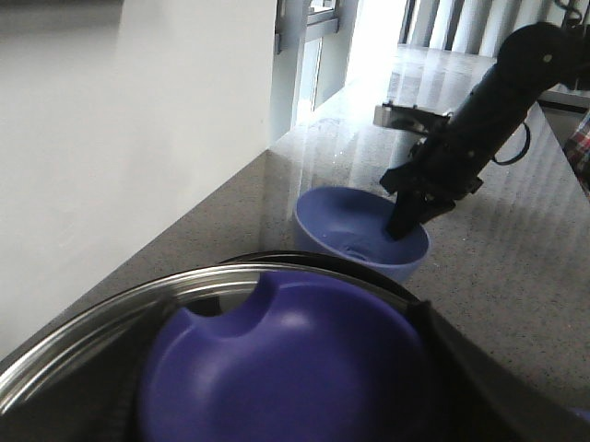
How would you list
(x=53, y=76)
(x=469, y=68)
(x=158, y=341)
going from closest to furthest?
(x=158, y=341), (x=53, y=76), (x=469, y=68)

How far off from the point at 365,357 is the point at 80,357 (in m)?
0.14

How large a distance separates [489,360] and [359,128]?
3.183ft

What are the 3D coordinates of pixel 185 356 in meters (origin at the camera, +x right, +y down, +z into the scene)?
(-0.022, 0.030, 0.090)

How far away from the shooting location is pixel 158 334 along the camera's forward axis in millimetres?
91

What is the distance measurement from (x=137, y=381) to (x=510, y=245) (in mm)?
657

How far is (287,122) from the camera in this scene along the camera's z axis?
1.72m

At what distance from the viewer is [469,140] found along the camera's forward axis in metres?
0.44

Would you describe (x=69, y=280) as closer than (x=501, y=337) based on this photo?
Yes

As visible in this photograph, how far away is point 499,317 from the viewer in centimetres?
50.6

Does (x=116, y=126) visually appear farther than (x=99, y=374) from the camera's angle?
Yes

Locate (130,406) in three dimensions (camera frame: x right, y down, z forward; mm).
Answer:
(-27, 34, 76)

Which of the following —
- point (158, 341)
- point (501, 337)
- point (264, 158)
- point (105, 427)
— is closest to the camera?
point (105, 427)

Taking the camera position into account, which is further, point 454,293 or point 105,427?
point 454,293

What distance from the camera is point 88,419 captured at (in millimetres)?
67

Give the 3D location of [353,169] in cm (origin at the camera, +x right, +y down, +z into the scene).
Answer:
(10.4, -5.9, 81.8)

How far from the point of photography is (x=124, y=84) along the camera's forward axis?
43.6 centimetres

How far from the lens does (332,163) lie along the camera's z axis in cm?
83.2

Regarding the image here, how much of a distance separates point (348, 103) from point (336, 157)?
386 millimetres

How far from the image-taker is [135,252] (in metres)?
0.53

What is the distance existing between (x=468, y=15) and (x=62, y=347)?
2.37m

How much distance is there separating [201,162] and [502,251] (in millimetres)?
431

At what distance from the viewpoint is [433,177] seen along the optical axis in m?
0.47
